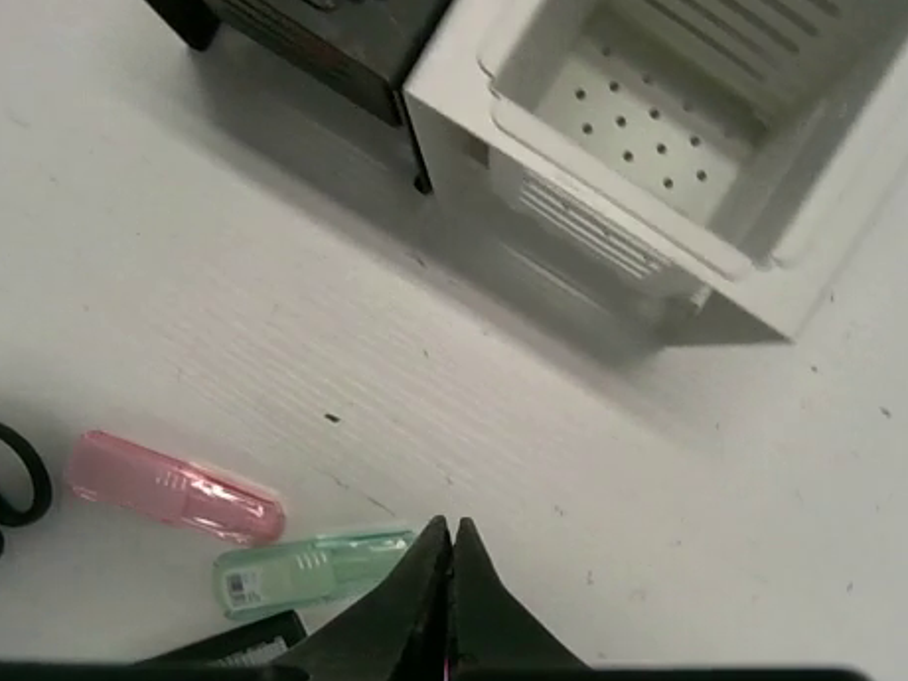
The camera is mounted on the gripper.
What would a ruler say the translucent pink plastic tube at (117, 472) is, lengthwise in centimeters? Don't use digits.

nine centimetres

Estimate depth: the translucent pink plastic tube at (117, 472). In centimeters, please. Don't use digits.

thirty centimetres

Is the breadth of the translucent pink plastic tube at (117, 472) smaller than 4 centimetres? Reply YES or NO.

YES

